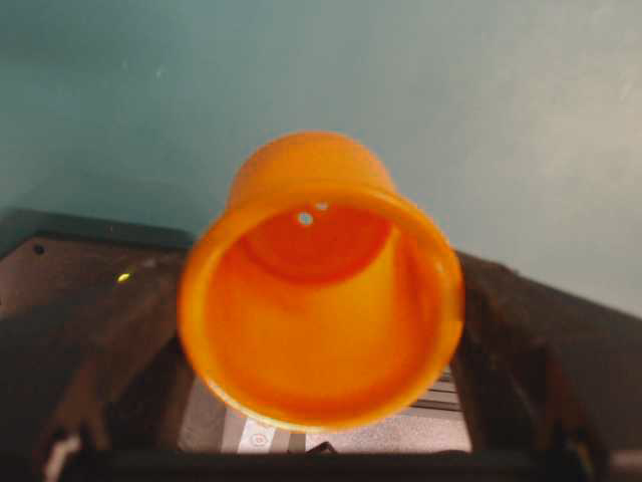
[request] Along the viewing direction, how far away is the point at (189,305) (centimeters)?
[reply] Roughly 12.9 centimeters
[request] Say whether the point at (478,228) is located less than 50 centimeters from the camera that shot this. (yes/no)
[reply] Yes
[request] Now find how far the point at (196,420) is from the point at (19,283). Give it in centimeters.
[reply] Roughly 11.7 centimeters
